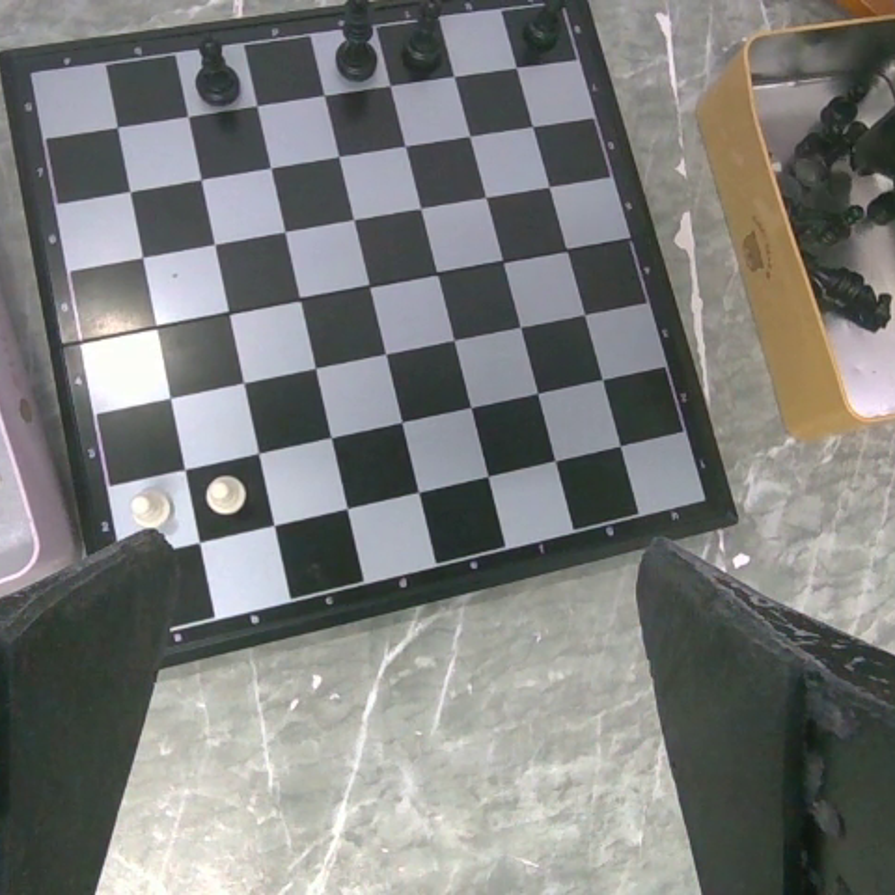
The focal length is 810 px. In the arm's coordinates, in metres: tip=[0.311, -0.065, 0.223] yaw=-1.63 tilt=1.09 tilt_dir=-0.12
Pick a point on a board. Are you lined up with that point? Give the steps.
Board: at (358, 293)
Where the gripper would land if lowered vertically: (361, 583)
Gap right in the picture ≈ -0.006 m
Gap up in the picture ≈ 0.129 m
Picture right, in the arm's axes = (cos(yaw), sin(yaw)) = (cos(-1.63), sin(-1.63)) = (-0.059, -0.998)
Picture up, in the arm's axes = (-sin(yaw), cos(yaw)) = (0.998, -0.059)
Move = gap right × picture right + gap up × picture up = -0.006 × (-0.059, -0.998) + 0.129 × (0.998, -0.059) = (0.129, -0.002) m
Goal = tip + move = (0.311, -0.065) + (0.129, -0.002) = (0.440, -0.067) m
Length of the move = √(0.129² + (-0.002)²) = 0.129 m
Lined up (within 0.02 m)? 0.129 ≥ 0.02, so no
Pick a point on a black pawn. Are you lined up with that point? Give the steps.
Black pawn: at (215, 79)
Where the gripper would land if lowered vertically: (361, 583)
Gap right in the picture ≈ -0.074 m
Gap up in the picture ≈ 0.224 m
Picture right, in the arm's axes = (cos(yaw), sin(yaw)) = (cos(-1.63), sin(-1.63)) = (-0.059, -0.998)
Picture up, in the arm's axes = (-sin(yaw), cos(yaw)) = (0.998, -0.059)
Move = gap right × picture right + gap up × picture up = -0.074 × (-0.059, -0.998) + 0.224 × (0.998, -0.059) = (0.228, 0.061) m
Goal = tip + move = (0.311, -0.065) + (0.228, 0.061) = (0.539, -0.004) m
Length of the move = √(0.228² + 0.061²) = 0.236 m
Lined up (within 0.02 m)? 0.236 ≥ 0.02, so no
